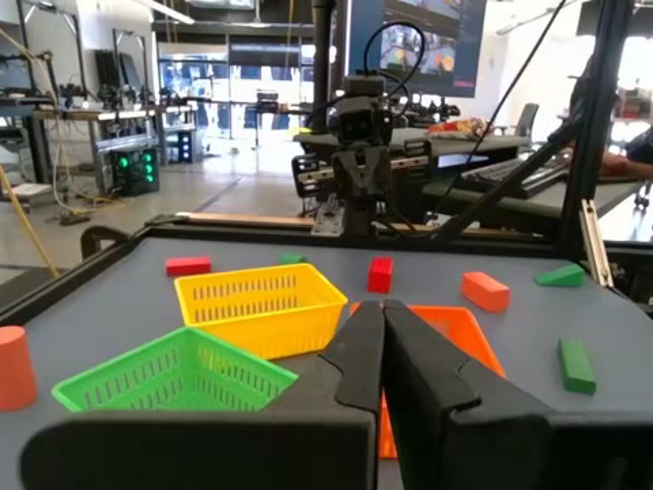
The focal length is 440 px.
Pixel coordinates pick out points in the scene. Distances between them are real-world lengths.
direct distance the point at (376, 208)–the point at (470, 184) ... 262 millimetres
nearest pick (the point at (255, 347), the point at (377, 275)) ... The point at (255, 347)
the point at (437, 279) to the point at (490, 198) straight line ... 198 millimetres
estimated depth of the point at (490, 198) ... 734 millimetres
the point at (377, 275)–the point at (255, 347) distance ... 230 millimetres
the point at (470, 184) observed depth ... 922 millimetres
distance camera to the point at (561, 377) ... 417 millimetres
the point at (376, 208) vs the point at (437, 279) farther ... The point at (376, 208)
